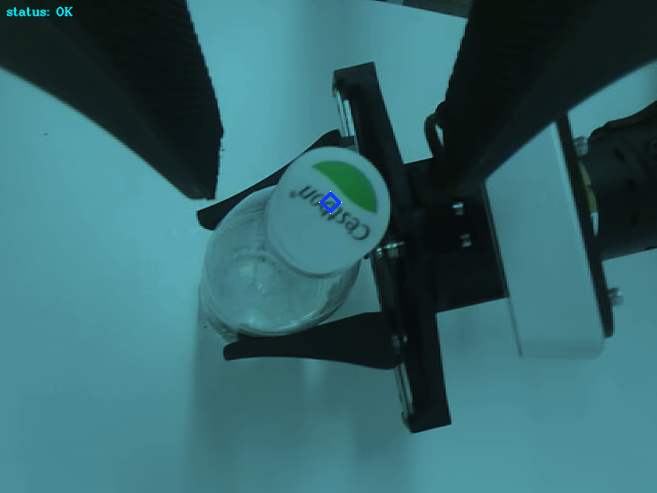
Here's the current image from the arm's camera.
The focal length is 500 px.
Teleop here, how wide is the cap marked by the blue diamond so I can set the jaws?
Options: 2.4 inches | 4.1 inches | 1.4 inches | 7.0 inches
1.4 inches
